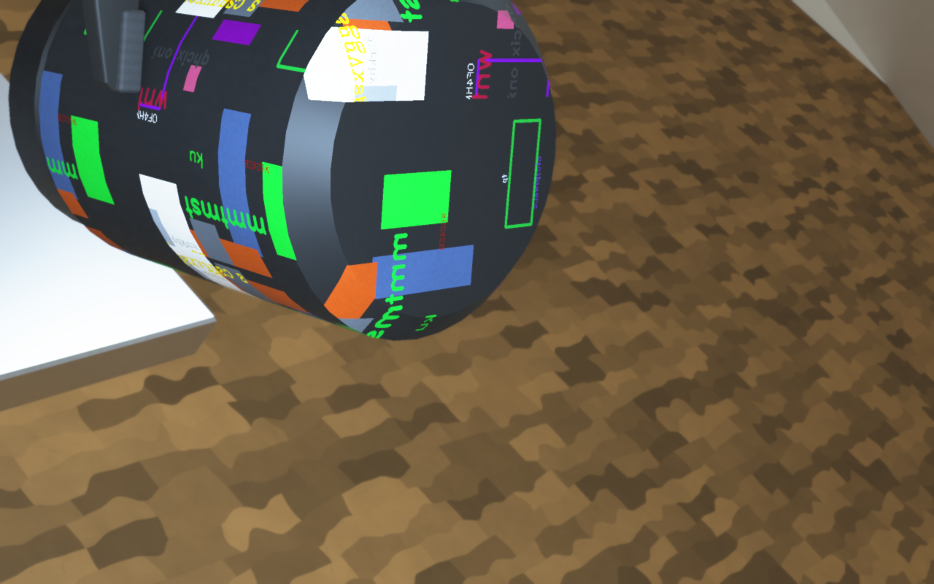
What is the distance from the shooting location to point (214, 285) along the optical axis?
1980 mm

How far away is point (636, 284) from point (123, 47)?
244.8 cm

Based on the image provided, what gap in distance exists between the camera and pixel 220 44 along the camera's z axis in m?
0.28

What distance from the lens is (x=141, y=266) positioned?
80.2cm

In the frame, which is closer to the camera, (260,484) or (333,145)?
(333,145)

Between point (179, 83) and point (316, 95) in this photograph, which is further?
point (179, 83)

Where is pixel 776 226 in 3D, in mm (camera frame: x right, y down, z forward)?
(687, -145, 3327)

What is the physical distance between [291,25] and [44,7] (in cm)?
8.7

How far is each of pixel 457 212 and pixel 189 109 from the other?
54 millimetres

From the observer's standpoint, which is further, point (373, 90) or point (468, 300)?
point (468, 300)

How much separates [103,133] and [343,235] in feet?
0.21

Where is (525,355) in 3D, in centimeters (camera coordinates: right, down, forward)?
(9.0, 9.8, 230.0)

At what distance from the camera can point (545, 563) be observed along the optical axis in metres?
1.94

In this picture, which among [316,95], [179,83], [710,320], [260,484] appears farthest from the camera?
[710,320]

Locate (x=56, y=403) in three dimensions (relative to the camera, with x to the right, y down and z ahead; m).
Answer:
(-0.453, 0.123, 1.653)

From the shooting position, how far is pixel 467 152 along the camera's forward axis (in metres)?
0.29

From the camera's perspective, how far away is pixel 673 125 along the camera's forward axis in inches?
135.21

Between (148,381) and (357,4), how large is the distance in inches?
60.95

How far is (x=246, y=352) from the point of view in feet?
6.27

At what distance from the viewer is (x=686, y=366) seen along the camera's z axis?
101.54 inches

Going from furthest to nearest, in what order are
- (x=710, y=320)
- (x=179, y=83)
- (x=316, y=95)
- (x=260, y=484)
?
(x=710, y=320) > (x=260, y=484) > (x=179, y=83) > (x=316, y=95)

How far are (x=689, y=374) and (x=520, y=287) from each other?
34.8cm

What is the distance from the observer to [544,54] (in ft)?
10.83
